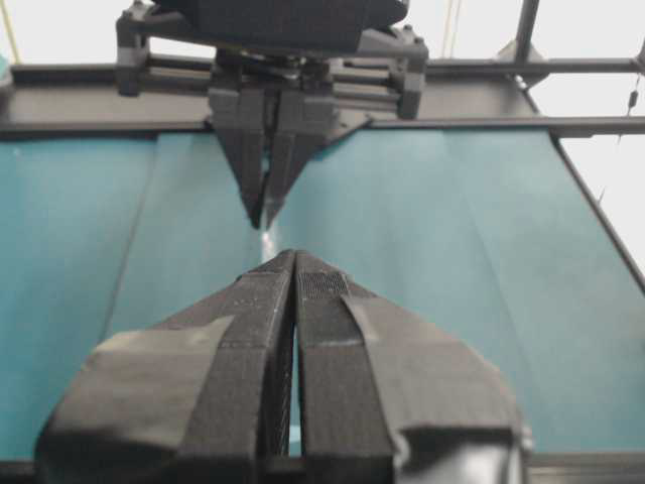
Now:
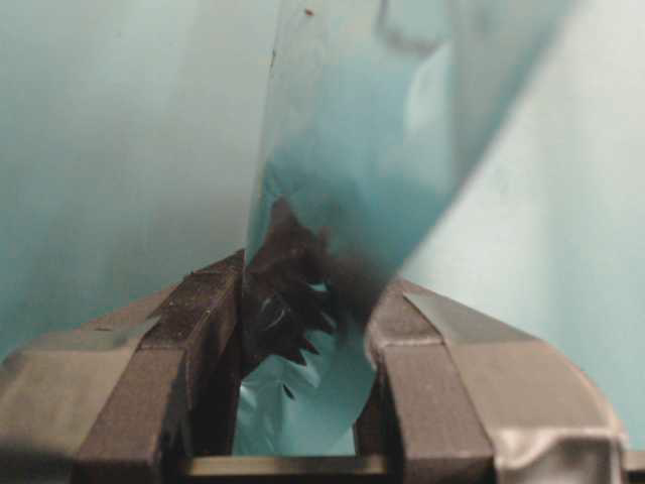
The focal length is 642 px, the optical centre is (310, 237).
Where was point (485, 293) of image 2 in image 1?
hidden
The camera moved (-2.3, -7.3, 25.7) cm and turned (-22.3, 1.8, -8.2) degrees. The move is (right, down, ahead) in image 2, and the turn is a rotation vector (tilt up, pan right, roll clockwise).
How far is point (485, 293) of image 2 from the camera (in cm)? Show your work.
Same point in image 1: hidden, so can't triangulate
Estimated depth ≈ 17.6 cm
